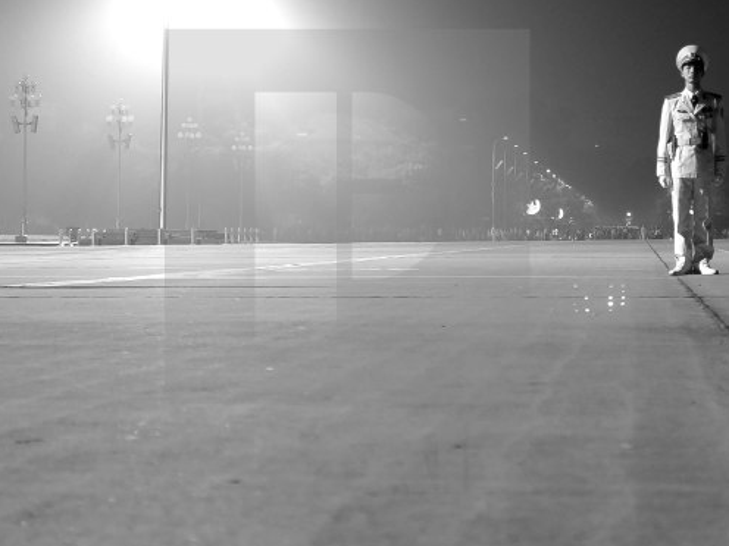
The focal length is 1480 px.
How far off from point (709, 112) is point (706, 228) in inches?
42.0

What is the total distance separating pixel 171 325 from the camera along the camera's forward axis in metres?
6.62

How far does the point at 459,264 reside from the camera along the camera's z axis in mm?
17584

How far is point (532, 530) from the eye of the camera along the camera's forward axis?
7.41 feet

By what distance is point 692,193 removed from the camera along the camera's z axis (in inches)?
535

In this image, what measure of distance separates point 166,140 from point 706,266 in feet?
120

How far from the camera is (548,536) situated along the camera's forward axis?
2209mm

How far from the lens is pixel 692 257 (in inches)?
541

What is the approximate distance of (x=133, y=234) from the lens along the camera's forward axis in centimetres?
5432

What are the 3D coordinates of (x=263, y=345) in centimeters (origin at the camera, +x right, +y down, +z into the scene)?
(-38, 27, 561)

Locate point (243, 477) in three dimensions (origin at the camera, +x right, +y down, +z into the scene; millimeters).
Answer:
(-222, 374, 2727)

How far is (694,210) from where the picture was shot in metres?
13.6

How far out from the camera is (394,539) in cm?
219

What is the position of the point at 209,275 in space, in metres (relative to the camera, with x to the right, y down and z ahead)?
(-1.39, 0.02, 13.26)

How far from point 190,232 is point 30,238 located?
49.5ft
